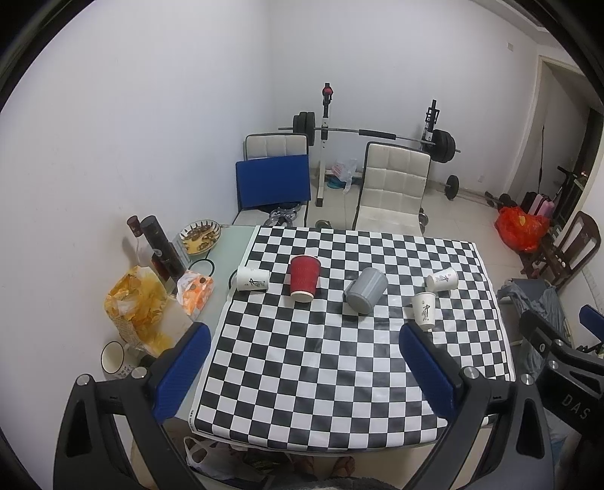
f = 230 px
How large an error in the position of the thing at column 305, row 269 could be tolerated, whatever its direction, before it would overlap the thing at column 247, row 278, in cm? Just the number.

6.5

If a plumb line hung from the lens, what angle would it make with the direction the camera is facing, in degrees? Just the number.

45

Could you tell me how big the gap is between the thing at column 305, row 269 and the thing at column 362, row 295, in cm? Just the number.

8.0

